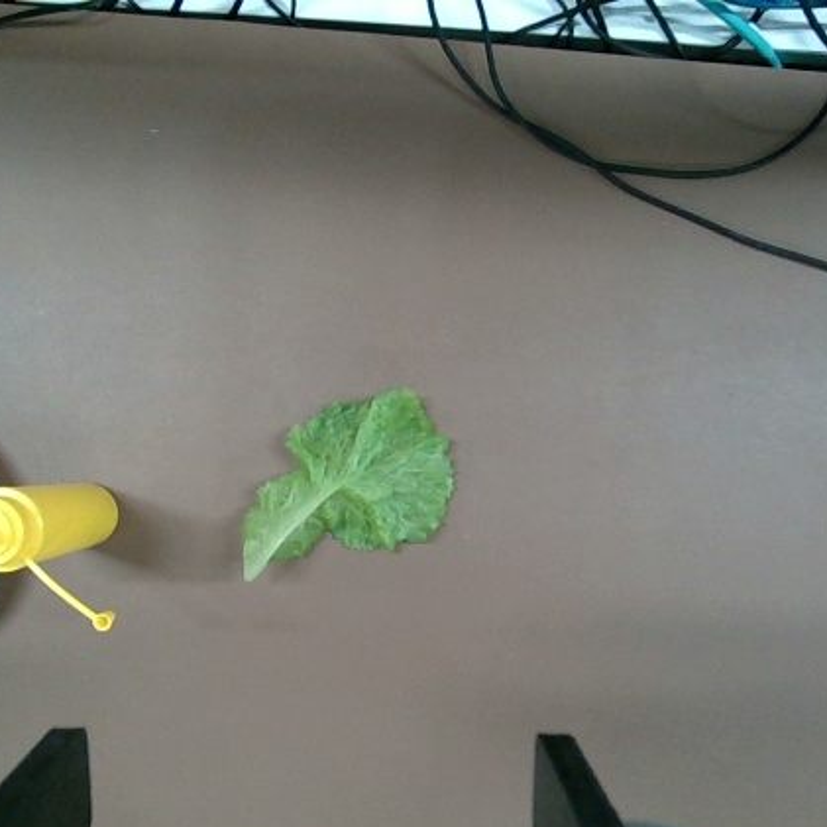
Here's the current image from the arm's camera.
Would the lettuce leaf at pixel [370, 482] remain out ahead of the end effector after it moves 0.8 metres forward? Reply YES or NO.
NO.
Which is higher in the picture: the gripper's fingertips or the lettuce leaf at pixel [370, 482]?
The lettuce leaf at pixel [370, 482].
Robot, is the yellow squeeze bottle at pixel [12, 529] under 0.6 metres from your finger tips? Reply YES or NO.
YES.
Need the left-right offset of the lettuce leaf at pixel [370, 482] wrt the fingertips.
Right by 0.016 metres.
